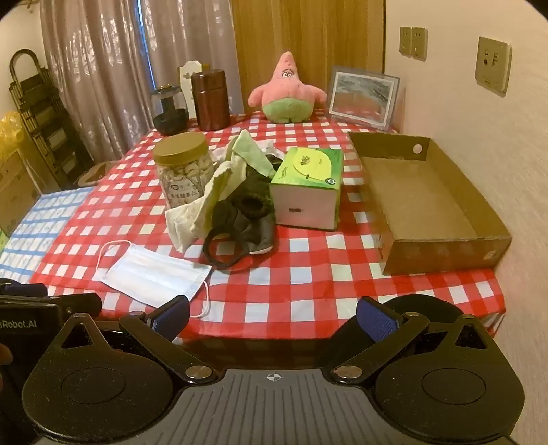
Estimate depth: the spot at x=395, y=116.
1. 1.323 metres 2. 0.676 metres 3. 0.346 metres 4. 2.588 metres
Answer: 2. 0.676 metres
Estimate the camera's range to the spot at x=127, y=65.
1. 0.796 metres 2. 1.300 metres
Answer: 2. 1.300 metres
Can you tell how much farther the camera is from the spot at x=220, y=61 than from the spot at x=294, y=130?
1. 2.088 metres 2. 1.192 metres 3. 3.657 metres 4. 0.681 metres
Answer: 4. 0.681 metres
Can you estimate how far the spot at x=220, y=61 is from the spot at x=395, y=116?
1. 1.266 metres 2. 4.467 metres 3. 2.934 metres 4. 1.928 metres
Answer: 1. 1.266 metres
